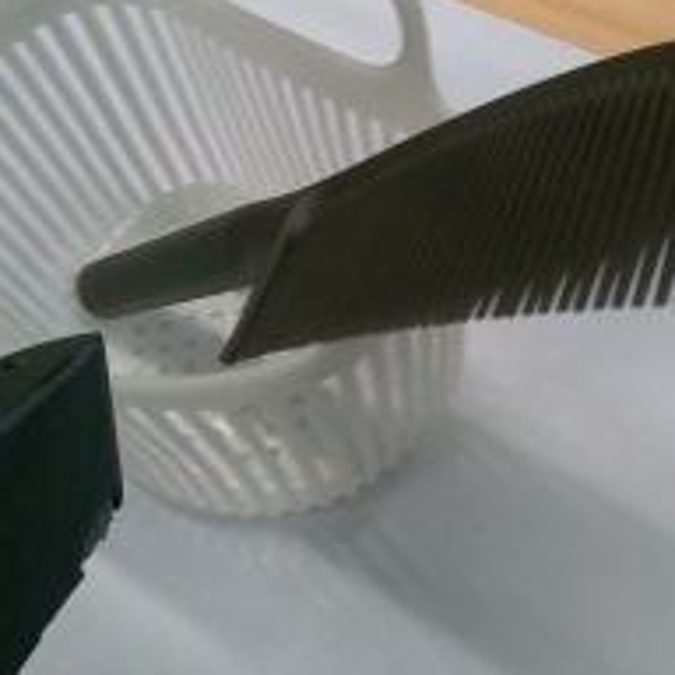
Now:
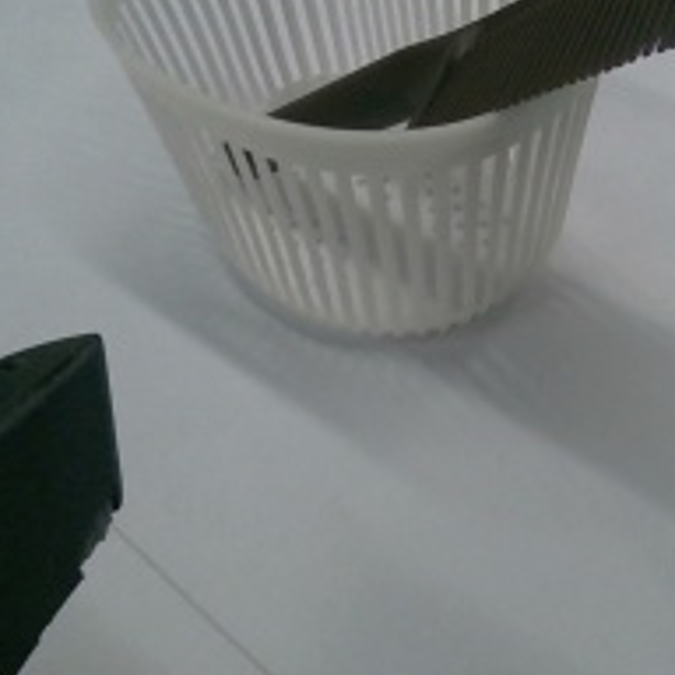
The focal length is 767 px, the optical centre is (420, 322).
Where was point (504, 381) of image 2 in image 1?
[399, 562]
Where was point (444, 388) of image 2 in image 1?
[331, 574]
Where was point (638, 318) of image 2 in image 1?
[552, 473]
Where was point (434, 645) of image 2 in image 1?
out of view
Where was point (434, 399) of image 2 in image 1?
[319, 588]
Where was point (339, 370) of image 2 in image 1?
[211, 555]
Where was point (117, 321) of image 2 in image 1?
out of view
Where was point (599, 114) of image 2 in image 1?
hidden
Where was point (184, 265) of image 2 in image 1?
hidden
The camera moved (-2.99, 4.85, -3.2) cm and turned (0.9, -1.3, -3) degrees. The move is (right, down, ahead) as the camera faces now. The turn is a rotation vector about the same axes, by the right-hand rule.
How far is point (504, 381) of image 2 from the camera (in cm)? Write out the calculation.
In image 1: (399, 562)
Lens distortion: small
With the camera's turn undone = (399, 562) rotated by (-0.9, 1.3, 3) degrees = (403, 574)
Parallax in y = 574 − 381 = 193 px
Pixels from centre = 574 − 322 = 252 px
Depth = (focal length × move down − pixels from centre × move ahead) ÷ parallax = (767 × 4.85 − 252 × (-3.2)) ÷ 193 = (3719.95 − (-806.4)) ÷ 193 = 4526.35 ÷ 193 = 23.5 cm
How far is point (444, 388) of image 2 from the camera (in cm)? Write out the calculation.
In image 1: (331, 574)
Lens distortion: small
With the camera's turn undone = (331, 574) rotated by (-0.9, 1.3, 3) degrees = (335, 582)
Parallax in y = 582 − 388 = 194 px
Pixels from centre = 582 − 322 = 260 px
Depth = (focal length × move down − pixels from centre × move ahead) ÷ parallax = (767 × 4.85 − 260 × (-3.2)) ÷ 194 = (3719.95 − (-832)) ÷ 194 = 4551.95 ÷ 194 = 23.5 cm
